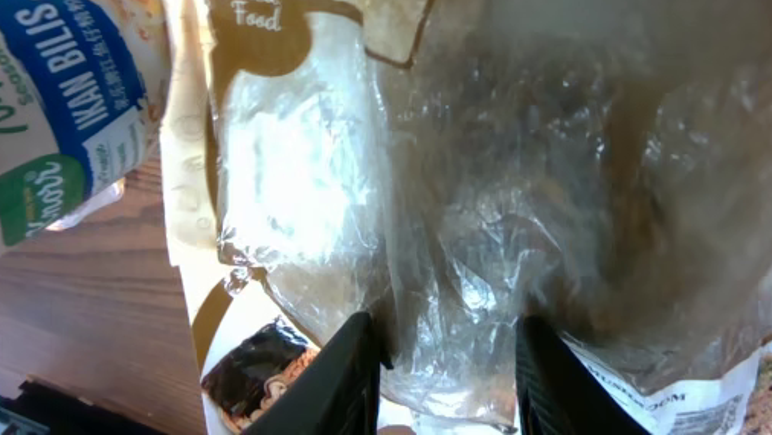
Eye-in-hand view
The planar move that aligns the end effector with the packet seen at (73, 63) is 0.065 meters to the left and 0.051 meters up.
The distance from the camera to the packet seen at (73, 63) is 0.082 meters.
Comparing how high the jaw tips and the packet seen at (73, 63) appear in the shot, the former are lower.
